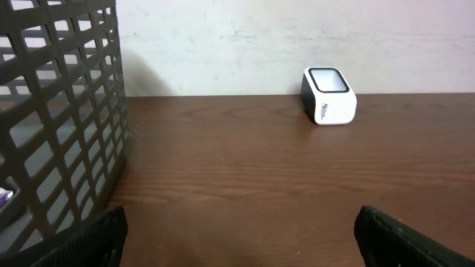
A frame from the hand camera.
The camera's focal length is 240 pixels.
Is the white barcode scanner on the gripper's right or left side?
Right.

Would the white barcode scanner remain out ahead of the end effector after it moves 70 centimetres forward? True or false?
False.

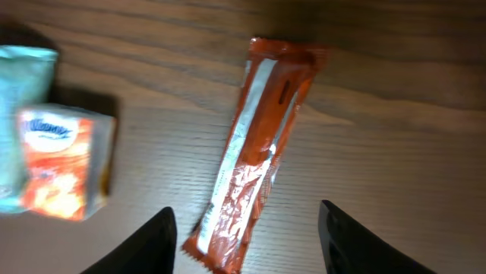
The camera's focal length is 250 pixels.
Is the teal packet on the gripper's right or left side?
Left.

Would the teal packet remain out ahead of the end effector after it moves 6 centimetres forward? True or false?
True.

